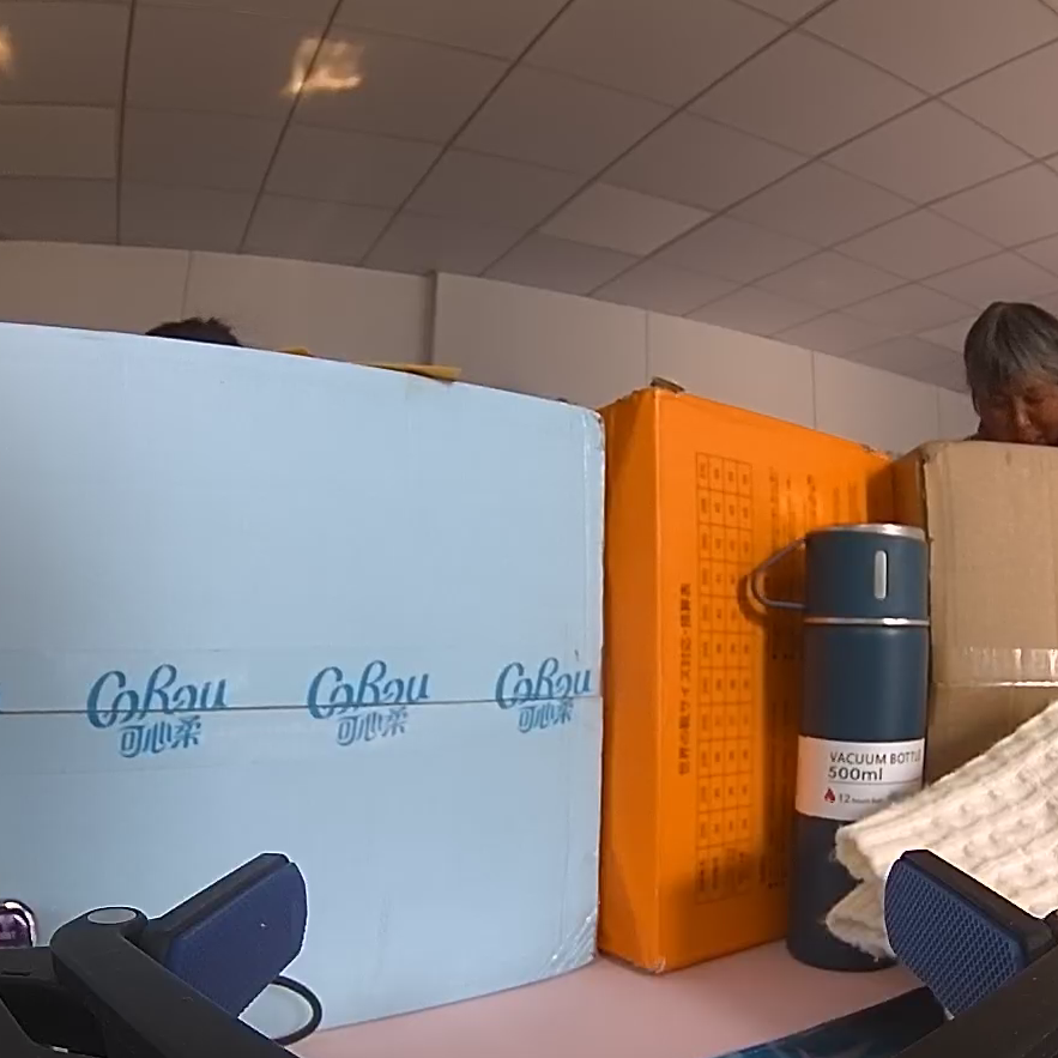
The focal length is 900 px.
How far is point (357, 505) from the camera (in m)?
0.345
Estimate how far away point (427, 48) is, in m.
2.204
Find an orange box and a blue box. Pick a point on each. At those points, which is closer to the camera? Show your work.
Orange box: at (693, 682), depth ≈ 42.9 cm
Blue box: at (118, 658), depth ≈ 28.4 cm
Comparison: 28.4 < 42.9
Closer to the camera: blue box
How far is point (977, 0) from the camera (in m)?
1.806
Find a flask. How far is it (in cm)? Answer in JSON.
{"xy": [860, 742], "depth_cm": 41.5}
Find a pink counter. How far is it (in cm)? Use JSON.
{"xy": [549, 1029], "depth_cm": 35.4}
